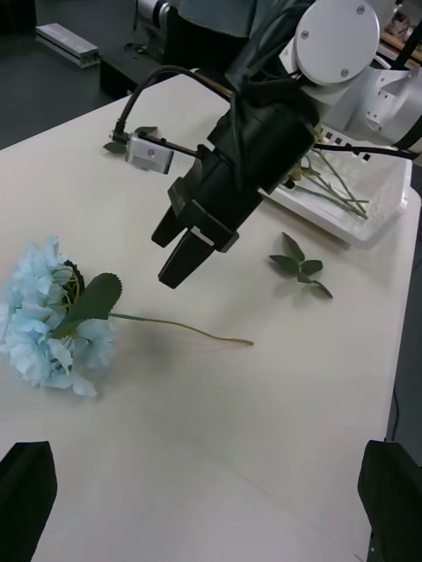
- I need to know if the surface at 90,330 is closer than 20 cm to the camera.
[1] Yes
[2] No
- 2
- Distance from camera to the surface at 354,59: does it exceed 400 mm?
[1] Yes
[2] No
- 2
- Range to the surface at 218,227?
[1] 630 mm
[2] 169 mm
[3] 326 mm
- 3
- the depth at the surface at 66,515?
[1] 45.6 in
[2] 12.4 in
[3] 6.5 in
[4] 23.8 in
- 2
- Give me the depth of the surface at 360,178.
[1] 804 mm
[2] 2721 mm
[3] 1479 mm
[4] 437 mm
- 1
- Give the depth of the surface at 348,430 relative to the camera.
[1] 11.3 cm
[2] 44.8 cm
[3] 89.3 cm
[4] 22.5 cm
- 2
